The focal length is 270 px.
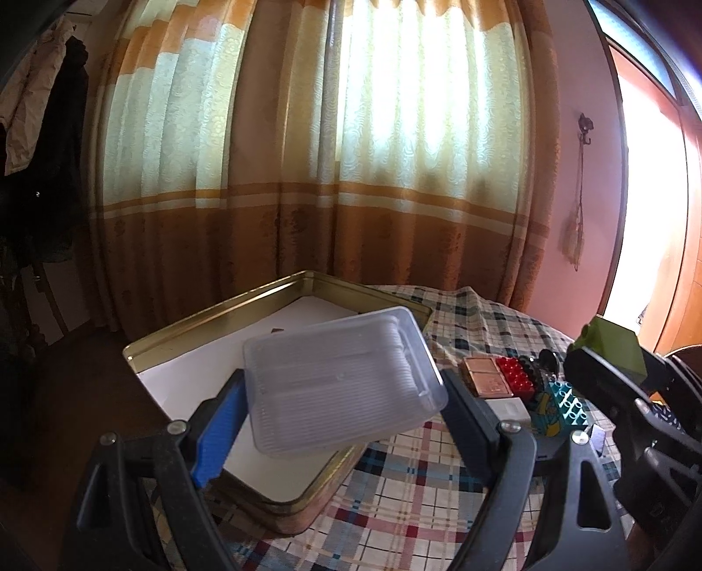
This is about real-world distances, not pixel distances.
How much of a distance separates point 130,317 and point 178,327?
1.23 metres

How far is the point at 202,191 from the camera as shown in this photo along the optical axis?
74.3 cm

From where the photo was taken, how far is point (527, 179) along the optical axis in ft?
1.75

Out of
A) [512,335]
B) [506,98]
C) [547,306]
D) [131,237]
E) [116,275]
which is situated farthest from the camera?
[116,275]

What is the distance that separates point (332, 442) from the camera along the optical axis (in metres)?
0.09

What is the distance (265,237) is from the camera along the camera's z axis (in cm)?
74.1

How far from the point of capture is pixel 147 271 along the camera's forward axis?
35.88 inches

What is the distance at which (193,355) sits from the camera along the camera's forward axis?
9.41 inches

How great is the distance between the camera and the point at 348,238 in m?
0.73

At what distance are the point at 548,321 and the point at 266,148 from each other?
3.694ft

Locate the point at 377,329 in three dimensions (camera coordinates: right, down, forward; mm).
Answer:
(15, 13, 117)

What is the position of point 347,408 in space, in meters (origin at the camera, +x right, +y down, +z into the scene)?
(0.002, 0.041, 0.096)

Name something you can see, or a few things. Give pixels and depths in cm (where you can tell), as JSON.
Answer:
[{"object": "gold tin tray", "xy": [210, 320], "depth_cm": 25.8}, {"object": "white block", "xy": [509, 409], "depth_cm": 20.0}, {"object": "red studded brick", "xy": [516, 374], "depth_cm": 25.0}, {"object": "teal studded brick", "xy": [568, 404]}]

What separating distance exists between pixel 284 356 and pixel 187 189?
0.93 meters

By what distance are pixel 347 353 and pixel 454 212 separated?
0.66m

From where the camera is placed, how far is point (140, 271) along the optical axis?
37.10 inches

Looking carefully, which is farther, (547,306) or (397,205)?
(547,306)

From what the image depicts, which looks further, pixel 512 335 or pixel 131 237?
pixel 131 237
